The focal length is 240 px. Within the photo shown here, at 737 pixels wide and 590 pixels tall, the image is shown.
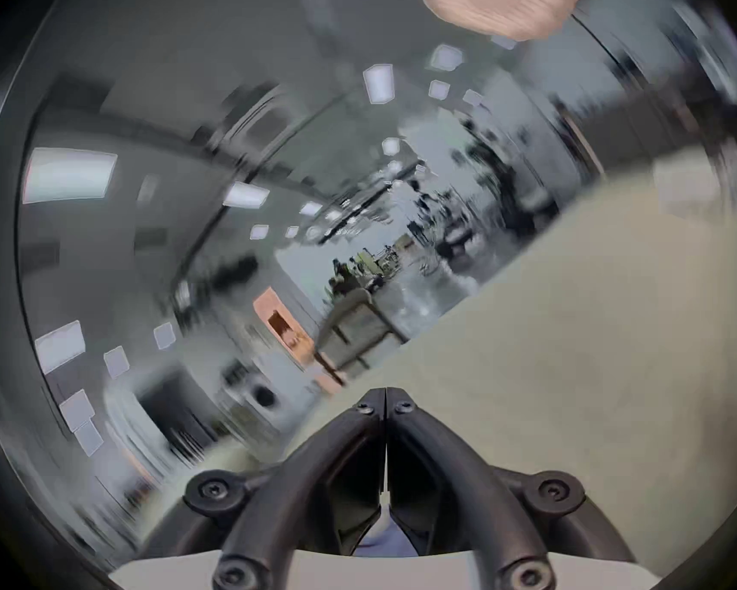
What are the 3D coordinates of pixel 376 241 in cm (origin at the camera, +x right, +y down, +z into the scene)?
(24.8, -171.3, 770.0)

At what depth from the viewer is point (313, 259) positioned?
793.0 cm

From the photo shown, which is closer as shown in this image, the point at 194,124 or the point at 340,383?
the point at 340,383

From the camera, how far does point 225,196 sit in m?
3.67

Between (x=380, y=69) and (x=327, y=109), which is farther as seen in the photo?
(x=327, y=109)

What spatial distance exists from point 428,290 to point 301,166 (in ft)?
20.01

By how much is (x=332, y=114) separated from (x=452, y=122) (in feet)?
13.47

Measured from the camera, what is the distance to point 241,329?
294.29 inches

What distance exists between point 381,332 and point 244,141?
3.13 m

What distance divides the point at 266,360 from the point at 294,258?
17.435 feet

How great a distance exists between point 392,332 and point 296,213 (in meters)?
6.98

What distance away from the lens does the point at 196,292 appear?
658.3 centimetres

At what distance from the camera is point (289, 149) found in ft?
19.88

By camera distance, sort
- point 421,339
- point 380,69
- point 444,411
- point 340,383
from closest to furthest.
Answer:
1. point 444,411
2. point 421,339
3. point 340,383
4. point 380,69

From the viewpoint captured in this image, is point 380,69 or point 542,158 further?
point 380,69

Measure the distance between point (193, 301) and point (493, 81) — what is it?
883.9 centimetres

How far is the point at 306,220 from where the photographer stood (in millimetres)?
7684

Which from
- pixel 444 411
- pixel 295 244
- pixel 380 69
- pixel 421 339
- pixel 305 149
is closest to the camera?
pixel 444 411

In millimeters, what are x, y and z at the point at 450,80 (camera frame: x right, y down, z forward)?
(2384, -6498, 5161)

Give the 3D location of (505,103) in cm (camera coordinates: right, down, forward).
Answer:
(167.3, -237.0, 205.9)

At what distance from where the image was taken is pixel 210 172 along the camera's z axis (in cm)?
450.5

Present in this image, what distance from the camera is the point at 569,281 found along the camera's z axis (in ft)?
1.64

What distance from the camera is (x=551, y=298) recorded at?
517mm
